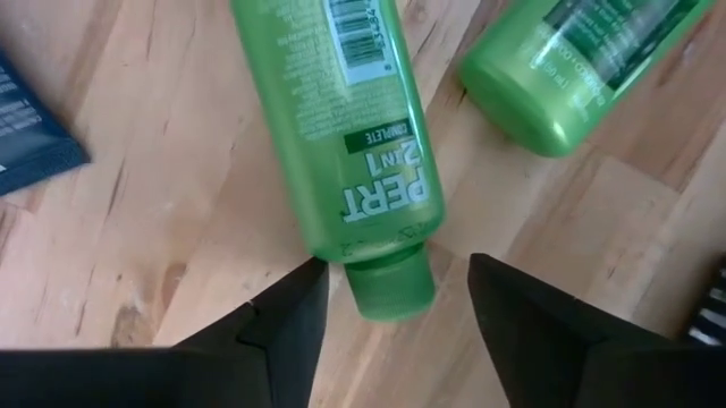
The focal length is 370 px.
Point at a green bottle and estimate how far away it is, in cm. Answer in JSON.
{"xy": [339, 125], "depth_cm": 8.5}
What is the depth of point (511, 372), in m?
0.082
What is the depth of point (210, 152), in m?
0.107
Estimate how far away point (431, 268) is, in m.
0.117
